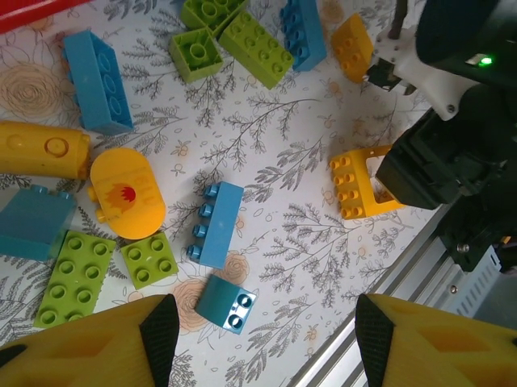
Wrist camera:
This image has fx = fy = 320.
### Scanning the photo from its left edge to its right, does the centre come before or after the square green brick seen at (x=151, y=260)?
after

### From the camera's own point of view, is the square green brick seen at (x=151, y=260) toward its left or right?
left

